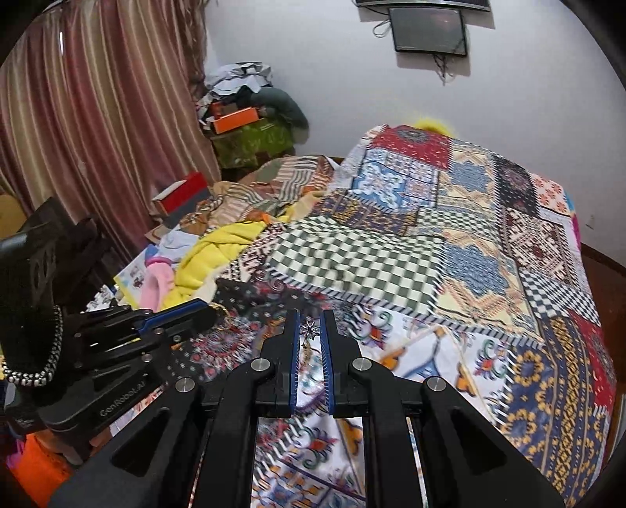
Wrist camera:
So how far is the patterned bedspread seen at column 489, row 250 from the spot at column 202, row 290? Use cm. Digits only.
=> 51.2
Based on this photo, what's the distance between the spot at column 370, row 383 and the tiny star-shaped charm seen at column 310, row 330? Use cm. Digits only.
=> 20.9
Report the depth difference of the spot at column 159, row 332 with respect to the spot at column 370, row 383. Use cm. Digits only.
=> 5.6
When you look at this picture and think about how far things are from the camera, which would you say is nearer, the tiny star-shaped charm seen at column 310, row 330 or the patterned bedspread seen at column 489, row 250?
=> tiny star-shaped charm
Tell me how far it is between the spot at column 126, row 135 and the spot at column 345, row 452. Use cm. Digits only.
=> 188.7
Let me know the depth of the spot at column 123, row 204. Use cm. Digits only.
=> 126.3
Please tell me whether the spot at column 345, row 452 or the spot at column 126, row 135 is farther from the camera.
=> spot at column 126, row 135
